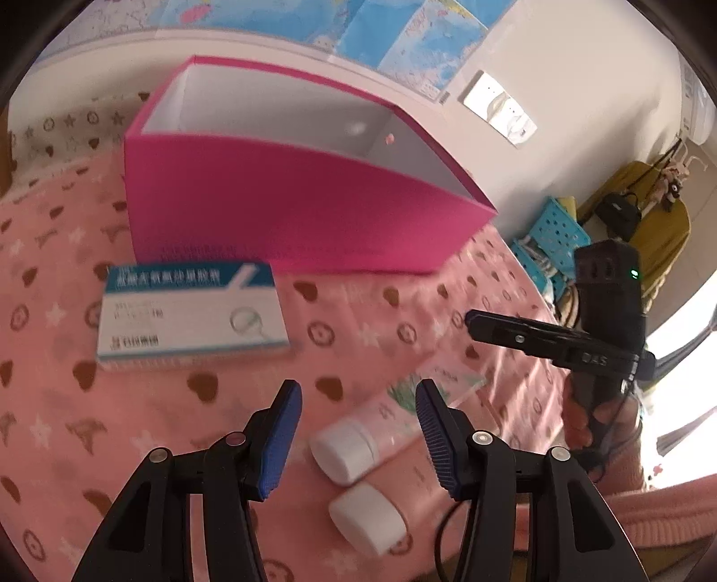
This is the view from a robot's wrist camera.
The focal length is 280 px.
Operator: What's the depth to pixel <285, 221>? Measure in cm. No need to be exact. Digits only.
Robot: 16
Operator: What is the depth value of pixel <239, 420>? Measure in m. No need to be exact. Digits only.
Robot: 0.13
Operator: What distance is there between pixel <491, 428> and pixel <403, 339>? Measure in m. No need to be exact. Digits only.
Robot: 0.11
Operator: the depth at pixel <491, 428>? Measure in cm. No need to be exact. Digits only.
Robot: 20
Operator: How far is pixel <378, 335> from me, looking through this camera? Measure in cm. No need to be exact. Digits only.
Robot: 22
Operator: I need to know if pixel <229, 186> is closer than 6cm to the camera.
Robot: no
